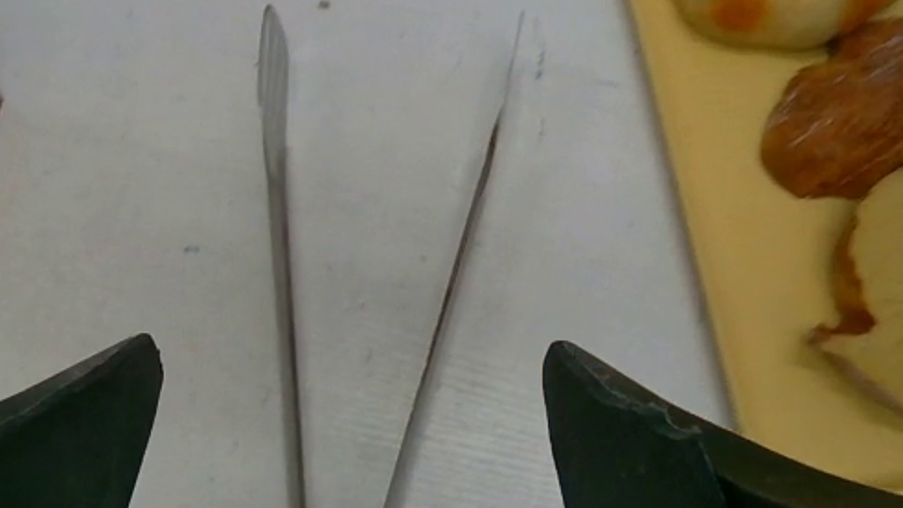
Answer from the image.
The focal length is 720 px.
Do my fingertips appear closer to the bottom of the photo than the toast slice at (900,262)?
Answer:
yes
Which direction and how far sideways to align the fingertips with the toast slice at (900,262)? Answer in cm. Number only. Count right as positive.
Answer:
20.2
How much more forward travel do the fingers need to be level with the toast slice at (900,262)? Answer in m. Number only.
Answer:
0.094
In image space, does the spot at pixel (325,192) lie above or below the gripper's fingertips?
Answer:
above
